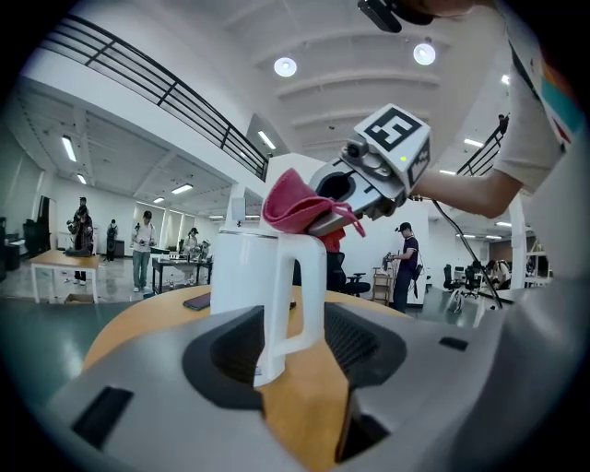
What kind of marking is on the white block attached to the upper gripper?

It has a black-and-white square marker pattern on it.

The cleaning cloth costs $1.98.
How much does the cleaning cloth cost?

The cleaning cloth costs $1.98.

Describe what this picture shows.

A gripper camera looks over a white pitcher-like container on a round wooden table, while another gripper holds a reddish-pink cloth above it in a large room with several people in the background.

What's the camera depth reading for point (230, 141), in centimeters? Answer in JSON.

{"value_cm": 272}

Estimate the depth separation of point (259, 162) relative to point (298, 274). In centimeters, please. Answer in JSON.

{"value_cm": 206}

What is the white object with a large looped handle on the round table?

It looks like a white pitcher or kettle.

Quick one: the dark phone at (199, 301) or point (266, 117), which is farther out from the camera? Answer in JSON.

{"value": "point (266, 117)"}

